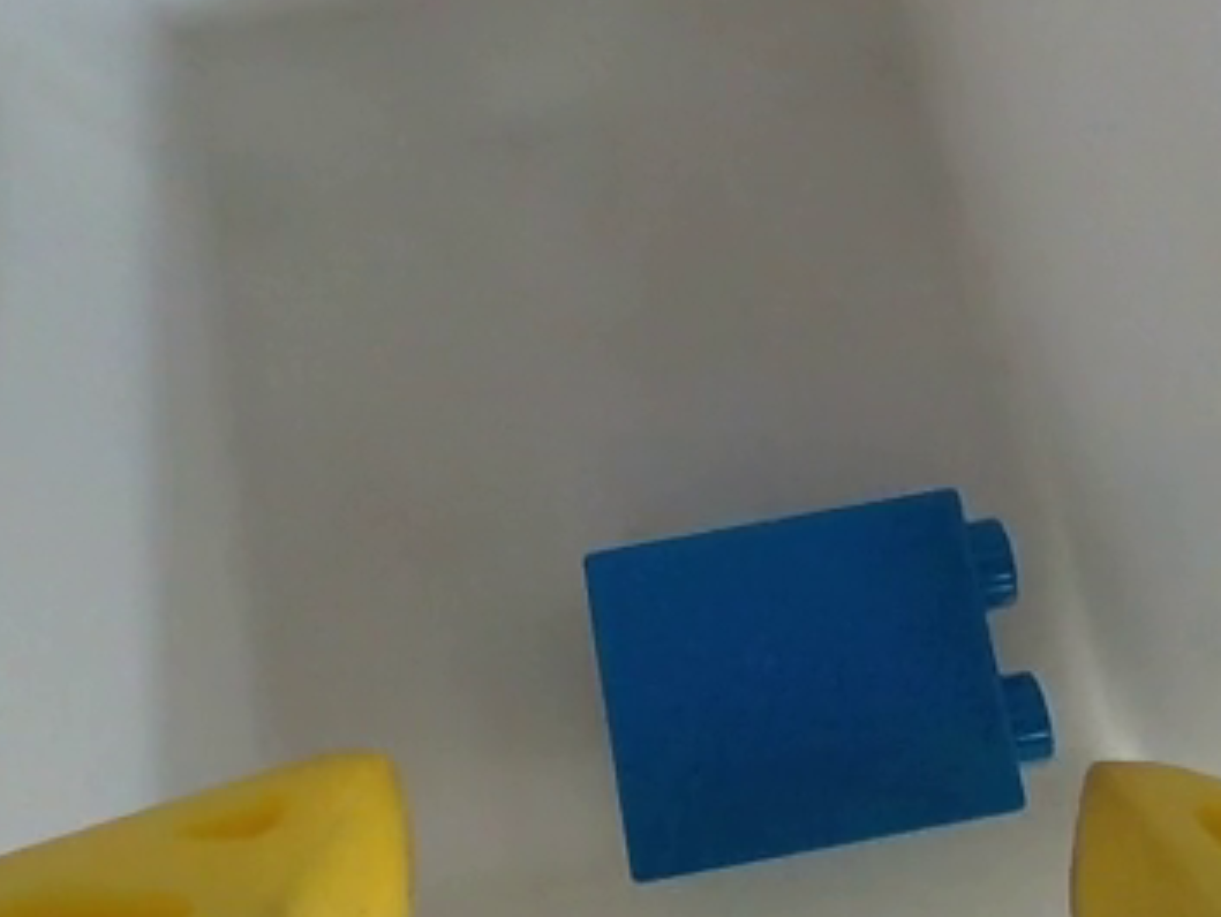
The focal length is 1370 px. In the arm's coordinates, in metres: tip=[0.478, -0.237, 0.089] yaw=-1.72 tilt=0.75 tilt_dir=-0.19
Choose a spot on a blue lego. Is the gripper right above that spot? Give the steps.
Blue lego: pixel (807, 683)
Spot straight below the gripper: (727, 803)
Offset right in the image ≈ 0.007 m
Offset up in the image ≈ 0.011 m
Image right, in the arm's axes = (cos(yaw), sin(yaw)) = (cos(-1.72), sin(-1.72)) = (-0.149, -0.989)
Image up, in the arm's axes = (-sin(yaw), cos(yaw)) = (0.989, -0.149)
Move = offset right × image right + offset up × image up = 0.007 × (-0.149, -0.989) + 0.011 × (0.989, -0.149) = (0.010, -0.009) m
Goal = tip + move = (0.478, -0.237) + (0.010, -0.009) = (0.488, -0.246) m
Distance to move = √(0.010² + (-0.009)²) = 0.013 m
Lined up (within 0.02 m)? 0.013 < 0.02, so yes
